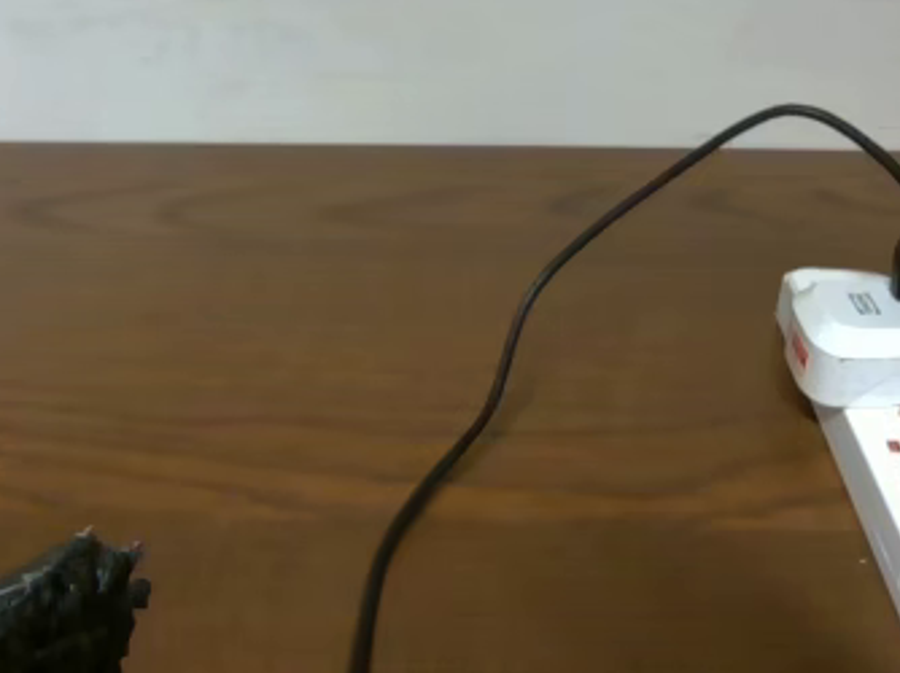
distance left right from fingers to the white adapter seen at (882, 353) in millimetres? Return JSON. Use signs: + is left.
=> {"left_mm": -129}
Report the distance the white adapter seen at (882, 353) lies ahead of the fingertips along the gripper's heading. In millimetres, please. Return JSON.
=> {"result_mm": 213}
